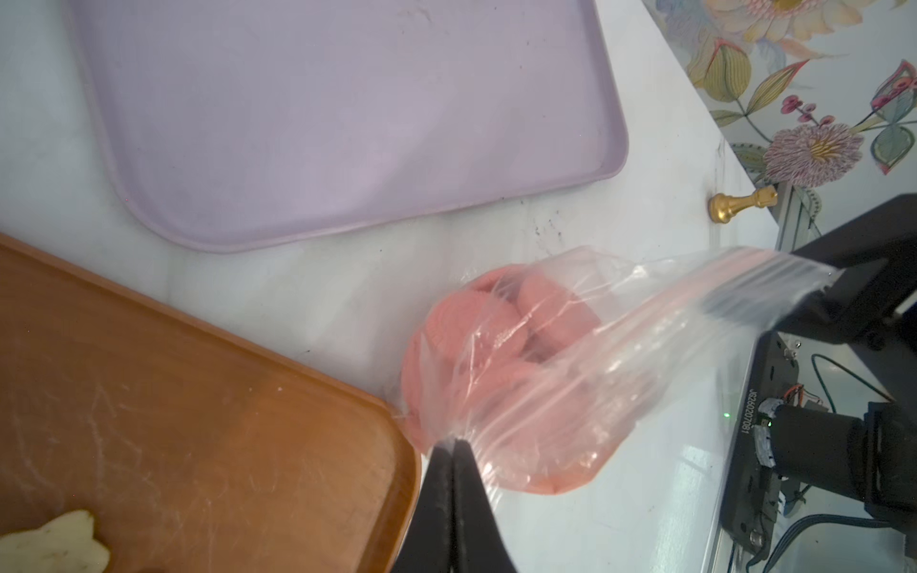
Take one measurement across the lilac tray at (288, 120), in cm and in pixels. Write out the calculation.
Actual size ≈ 31.0 cm
Edge pixels: (97, 125), (624, 125)
Apparent size = 624 - 97 = 527 px
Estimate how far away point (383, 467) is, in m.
0.159
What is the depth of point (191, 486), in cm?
12.6
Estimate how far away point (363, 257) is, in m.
0.166
